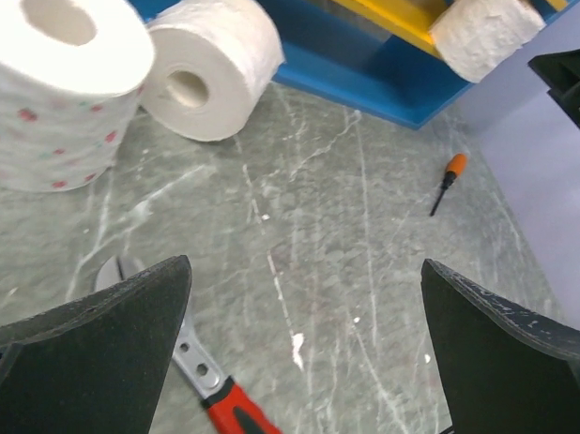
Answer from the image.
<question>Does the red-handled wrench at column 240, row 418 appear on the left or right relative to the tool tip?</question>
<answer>left</answer>
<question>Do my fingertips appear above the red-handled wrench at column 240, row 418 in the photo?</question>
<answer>yes</answer>
